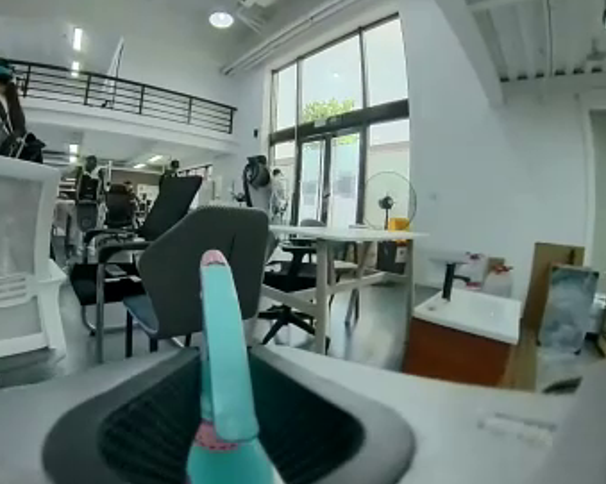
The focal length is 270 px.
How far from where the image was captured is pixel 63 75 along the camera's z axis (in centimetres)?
313.5

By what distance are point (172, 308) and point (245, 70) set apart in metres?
6.19

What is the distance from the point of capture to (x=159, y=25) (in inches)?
156.71

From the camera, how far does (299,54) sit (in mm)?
4634

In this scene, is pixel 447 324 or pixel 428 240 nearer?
pixel 447 324

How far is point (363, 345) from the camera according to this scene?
1824 mm

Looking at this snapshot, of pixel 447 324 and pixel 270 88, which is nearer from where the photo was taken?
pixel 447 324

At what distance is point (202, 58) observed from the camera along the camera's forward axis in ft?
16.01

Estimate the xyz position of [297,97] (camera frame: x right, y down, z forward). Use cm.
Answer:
(1.7, -281.5, 494.2)

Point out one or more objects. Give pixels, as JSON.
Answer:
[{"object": "teal spray bottle", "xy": [226, 461]}]

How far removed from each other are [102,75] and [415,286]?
250.31 inches

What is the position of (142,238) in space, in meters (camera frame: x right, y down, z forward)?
(-0.888, -0.004, 1.329)

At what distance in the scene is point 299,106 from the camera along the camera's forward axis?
4.96m

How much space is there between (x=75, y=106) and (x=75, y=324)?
14.801 ft

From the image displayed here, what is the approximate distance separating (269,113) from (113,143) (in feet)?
11.19

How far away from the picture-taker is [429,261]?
11.946 feet

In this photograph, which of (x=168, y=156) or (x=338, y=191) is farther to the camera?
(x=168, y=156)

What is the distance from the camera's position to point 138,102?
4.25m
